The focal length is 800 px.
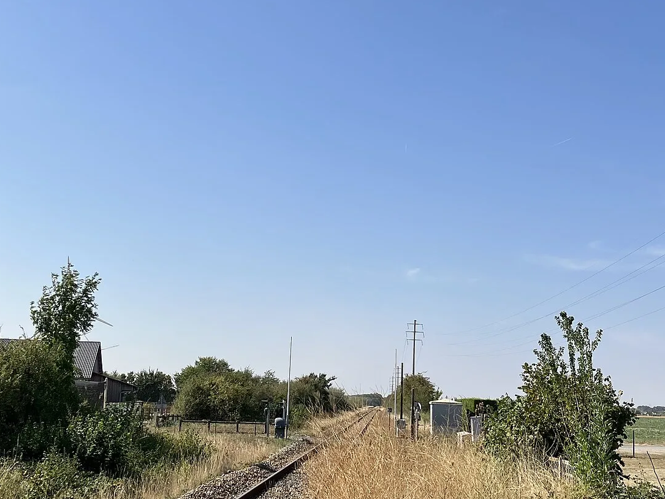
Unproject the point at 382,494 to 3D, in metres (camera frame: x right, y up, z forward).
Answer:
(0.62, -3.09, 10.05)

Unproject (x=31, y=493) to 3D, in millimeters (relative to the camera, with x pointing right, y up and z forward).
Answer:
(-6036, -4887, 15840)

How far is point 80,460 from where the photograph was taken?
20.7 metres

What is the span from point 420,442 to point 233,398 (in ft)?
146

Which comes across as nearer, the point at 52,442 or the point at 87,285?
the point at 52,442

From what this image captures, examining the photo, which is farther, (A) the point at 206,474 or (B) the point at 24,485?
(A) the point at 206,474

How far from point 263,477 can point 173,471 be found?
2991 mm

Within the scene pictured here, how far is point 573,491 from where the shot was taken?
9.45 meters

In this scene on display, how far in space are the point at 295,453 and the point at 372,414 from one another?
43.1 meters

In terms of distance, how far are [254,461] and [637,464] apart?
46.1 ft

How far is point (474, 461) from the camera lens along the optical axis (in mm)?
12359

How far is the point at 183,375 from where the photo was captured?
244 ft

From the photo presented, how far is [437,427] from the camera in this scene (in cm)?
2932

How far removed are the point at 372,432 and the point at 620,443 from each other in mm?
10313

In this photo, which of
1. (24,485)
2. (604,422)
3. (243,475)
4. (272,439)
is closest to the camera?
(604,422)

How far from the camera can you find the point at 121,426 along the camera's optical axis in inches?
871

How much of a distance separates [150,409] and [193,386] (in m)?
27.1

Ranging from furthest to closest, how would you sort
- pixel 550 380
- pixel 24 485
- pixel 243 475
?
1. pixel 243 475
2. pixel 24 485
3. pixel 550 380

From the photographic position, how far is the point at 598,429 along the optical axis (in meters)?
10.8

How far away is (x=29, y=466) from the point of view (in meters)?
18.8

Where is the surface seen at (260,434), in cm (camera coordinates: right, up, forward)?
(-409, -1045, 4478)

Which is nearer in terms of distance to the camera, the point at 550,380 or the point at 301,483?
the point at 550,380

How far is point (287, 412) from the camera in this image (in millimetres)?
43947
